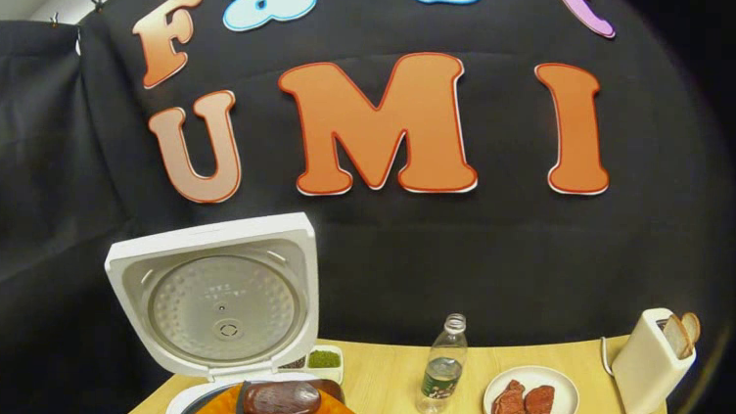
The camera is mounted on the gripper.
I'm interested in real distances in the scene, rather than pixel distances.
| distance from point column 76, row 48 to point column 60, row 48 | 0.087m |
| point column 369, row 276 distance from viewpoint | 0.712m |
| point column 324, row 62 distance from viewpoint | 0.604m |
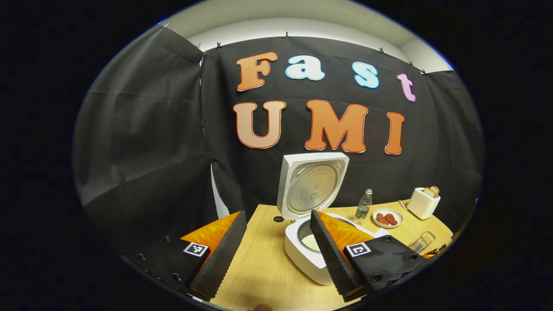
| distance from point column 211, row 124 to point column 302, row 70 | 0.739m |
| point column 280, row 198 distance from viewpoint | 0.373m |
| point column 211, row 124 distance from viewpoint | 0.881m |
